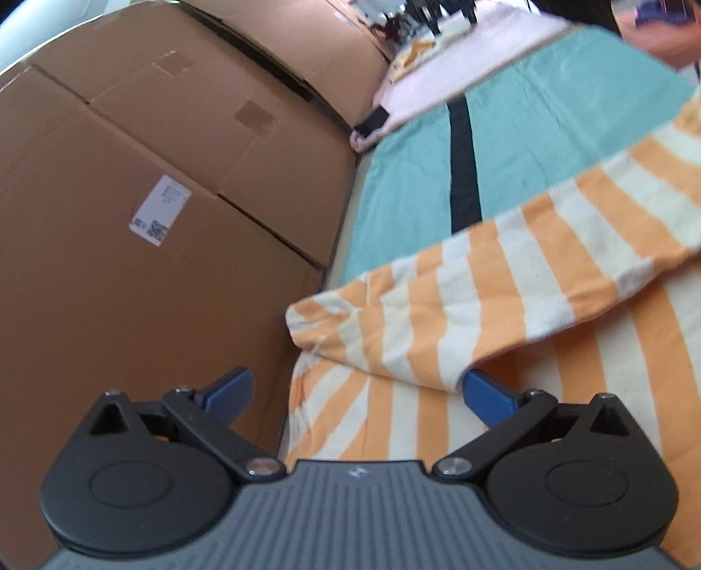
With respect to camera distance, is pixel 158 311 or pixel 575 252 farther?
pixel 158 311

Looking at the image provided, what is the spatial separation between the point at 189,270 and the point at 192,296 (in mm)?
25

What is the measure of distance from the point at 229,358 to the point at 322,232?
8.68 inches

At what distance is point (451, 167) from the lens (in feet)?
1.102

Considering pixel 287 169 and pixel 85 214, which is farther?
pixel 287 169

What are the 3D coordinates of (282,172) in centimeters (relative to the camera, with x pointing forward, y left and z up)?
(41.6, 10.4, 16.1)

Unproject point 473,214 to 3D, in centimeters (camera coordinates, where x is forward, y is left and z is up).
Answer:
(27.2, -10.1, 6.8)

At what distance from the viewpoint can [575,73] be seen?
0.821ft

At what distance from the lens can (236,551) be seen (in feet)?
0.119

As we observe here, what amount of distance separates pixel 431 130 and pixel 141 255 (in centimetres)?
39.4

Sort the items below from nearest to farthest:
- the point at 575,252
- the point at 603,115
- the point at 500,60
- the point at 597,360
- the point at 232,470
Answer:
the point at 232,470, the point at 597,360, the point at 575,252, the point at 603,115, the point at 500,60

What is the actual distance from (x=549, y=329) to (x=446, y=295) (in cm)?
8.5

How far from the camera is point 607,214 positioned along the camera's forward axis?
0.160m

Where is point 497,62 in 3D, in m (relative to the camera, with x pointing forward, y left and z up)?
(0.377, -0.211, 0.350)

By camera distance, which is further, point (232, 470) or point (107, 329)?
point (107, 329)

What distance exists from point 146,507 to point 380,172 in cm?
47.2

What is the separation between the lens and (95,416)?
0.066 meters

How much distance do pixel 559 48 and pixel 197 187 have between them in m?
0.498

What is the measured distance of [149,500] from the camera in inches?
1.66

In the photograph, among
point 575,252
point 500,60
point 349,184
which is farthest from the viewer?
point 349,184

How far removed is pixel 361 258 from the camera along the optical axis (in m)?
0.372

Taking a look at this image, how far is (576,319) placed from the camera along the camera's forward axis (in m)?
0.142

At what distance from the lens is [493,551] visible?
3.6 centimetres
